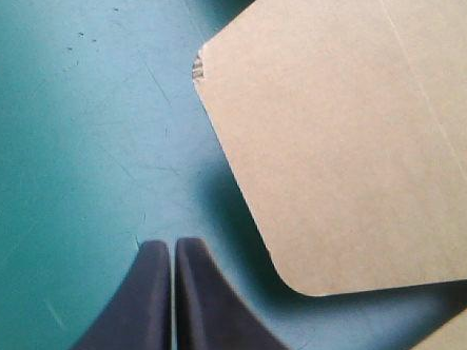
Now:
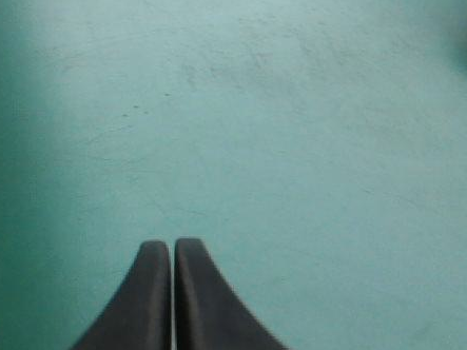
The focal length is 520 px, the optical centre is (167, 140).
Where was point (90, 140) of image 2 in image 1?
[33, 90]
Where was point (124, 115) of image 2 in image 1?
[69, 48]
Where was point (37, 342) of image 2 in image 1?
[17, 348]
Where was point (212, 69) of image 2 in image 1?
out of view
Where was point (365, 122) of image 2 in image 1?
hidden
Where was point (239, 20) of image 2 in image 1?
out of view
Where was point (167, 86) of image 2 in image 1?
out of view
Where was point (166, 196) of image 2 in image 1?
[130, 153]
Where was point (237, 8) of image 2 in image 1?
out of view
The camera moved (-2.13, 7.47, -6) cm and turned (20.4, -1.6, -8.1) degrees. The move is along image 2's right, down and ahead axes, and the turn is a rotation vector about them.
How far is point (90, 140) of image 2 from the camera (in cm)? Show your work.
Match in image 1: (33, 90)
Lens distortion: small
With the camera's turn undone = (33, 90) rotated by (-20.4, 1.6, 8.1) degrees = (41, 259)
Shift in y = 259 - 140 = 119 px
Pixels from centre = 259 - 140 = 119 px
Depth = (focal length * move down - pixels from centre * move ahead) / shift = (520 * 7.47 - 119 * (-6)) / 119 = (3884.4 - (-714)) / 119 = 4598.4 / 119 = 38.6 cm
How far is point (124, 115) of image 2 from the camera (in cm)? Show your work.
Match in image 1: (69, 48)
Lens distortion: small
With the camera's turn undone = (69, 48) rotated by (-20.4, 1.6, 8.1) degrees = (85, 223)
Shift in y = 223 - 115 = 108 px
Pixels from centre = 223 - 140 = 83 px
Depth = (focal length * move down - pixels from centre * move ahead) / shift = (520 * 7.47 - 83 * (-6)) / 108 = (3884.4 - (-498)) / 108 = 4382.4 / 108 = 40.6 cm
